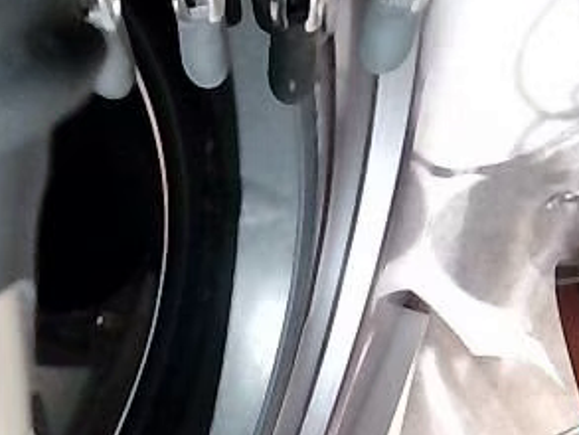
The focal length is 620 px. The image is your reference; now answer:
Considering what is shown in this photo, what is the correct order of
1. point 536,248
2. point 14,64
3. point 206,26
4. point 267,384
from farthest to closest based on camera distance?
point 536,248 → point 267,384 → point 206,26 → point 14,64

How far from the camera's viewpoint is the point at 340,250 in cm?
38.4

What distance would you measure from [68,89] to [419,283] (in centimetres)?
65.0

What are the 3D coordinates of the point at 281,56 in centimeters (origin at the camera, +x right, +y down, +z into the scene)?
(-0.3, -4.9, 19.3)

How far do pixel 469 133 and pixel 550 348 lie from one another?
0.256m

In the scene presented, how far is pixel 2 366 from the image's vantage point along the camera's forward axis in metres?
0.079

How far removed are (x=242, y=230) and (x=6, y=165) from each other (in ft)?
0.819

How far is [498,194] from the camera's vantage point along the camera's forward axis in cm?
60.0

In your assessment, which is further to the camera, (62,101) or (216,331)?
(216,331)

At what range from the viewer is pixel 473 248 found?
0.643 meters

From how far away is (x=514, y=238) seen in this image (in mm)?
621

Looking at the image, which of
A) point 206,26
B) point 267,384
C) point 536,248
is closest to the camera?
point 206,26

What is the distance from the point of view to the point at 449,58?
21.25 inches

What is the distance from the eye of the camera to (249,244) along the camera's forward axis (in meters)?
0.318

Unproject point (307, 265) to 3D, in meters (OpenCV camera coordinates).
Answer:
(0.009, 0.026, 0.330)

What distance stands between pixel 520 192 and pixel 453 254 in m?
0.094

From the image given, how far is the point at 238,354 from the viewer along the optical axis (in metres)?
0.334

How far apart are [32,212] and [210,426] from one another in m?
0.287

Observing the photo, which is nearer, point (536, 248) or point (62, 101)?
point (62, 101)

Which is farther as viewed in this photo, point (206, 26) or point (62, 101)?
point (206, 26)

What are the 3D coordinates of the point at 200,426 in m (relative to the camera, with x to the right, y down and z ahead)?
(-0.049, 0.116, 0.339)

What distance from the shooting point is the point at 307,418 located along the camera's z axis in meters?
0.410

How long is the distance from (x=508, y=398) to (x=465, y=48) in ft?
1.327
